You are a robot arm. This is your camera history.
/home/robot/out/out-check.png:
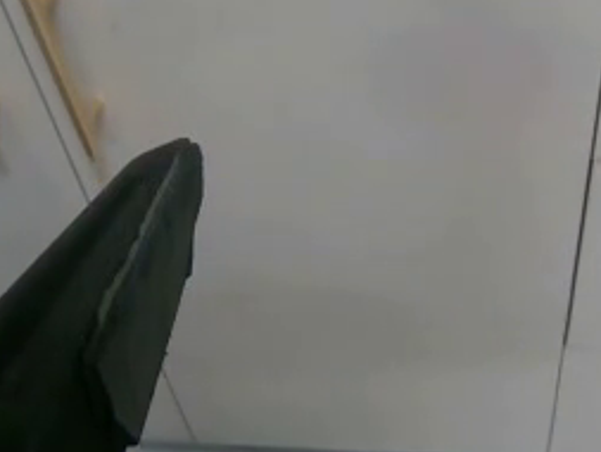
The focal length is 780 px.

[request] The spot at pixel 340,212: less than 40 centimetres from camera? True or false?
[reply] False
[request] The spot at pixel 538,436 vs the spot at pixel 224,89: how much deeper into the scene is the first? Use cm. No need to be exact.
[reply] About 22 centimetres
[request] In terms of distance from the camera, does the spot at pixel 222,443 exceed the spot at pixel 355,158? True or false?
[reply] True
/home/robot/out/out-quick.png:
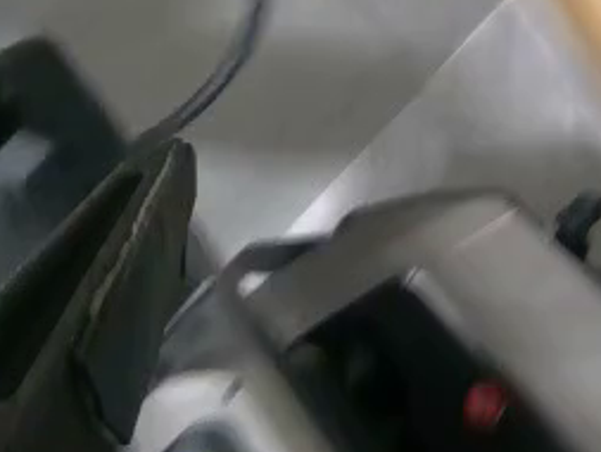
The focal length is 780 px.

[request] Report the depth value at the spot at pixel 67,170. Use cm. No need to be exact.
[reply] About 70 centimetres
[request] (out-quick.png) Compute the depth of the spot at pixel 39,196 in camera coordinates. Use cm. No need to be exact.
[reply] About 70 centimetres
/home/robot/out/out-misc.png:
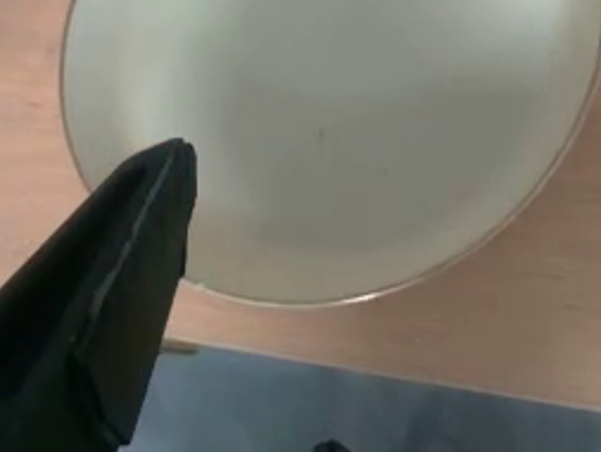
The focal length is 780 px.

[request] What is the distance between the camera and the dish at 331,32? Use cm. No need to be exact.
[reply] About 23 centimetres
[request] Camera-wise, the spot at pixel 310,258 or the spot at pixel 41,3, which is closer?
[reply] The spot at pixel 310,258
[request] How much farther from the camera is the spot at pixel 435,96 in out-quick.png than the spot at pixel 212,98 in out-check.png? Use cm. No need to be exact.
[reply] 44 centimetres
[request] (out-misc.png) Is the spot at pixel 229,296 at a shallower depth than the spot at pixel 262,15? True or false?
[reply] True
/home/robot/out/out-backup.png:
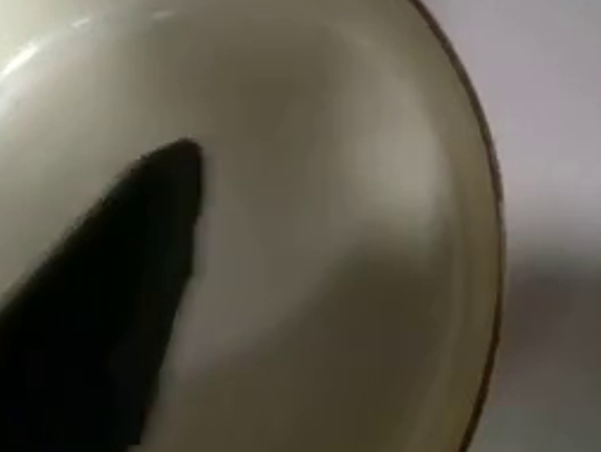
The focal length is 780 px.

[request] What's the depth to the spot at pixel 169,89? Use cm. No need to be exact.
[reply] About 19 centimetres
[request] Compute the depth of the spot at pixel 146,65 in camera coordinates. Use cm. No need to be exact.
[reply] About 20 centimetres
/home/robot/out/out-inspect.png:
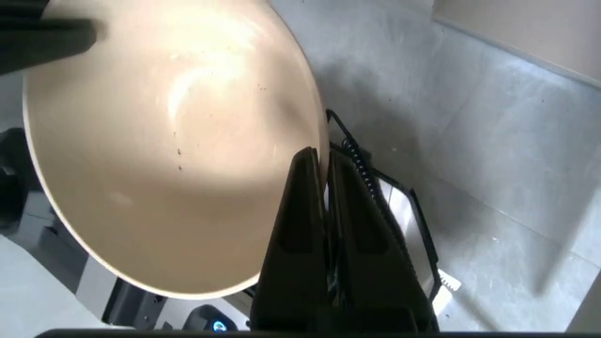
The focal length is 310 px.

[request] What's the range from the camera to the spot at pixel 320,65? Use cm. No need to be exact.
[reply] About 69 centimetres
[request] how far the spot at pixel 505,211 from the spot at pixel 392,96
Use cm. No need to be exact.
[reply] About 30 centimetres
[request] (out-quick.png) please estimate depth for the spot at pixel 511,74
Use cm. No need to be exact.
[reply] About 88 centimetres
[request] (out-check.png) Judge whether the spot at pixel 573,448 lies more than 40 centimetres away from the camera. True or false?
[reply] True
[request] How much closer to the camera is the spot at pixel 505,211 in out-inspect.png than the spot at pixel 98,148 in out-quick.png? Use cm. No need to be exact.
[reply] 15 centimetres
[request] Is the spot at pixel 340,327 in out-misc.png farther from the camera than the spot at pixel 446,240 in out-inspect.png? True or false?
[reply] False
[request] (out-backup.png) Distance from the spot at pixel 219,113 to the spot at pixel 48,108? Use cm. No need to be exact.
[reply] About 5 centimetres
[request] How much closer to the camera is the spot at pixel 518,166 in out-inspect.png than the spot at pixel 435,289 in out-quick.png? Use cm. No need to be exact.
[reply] 19 centimetres
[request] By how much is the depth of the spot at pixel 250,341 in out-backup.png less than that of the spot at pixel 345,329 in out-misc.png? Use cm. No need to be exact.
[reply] 3 centimetres
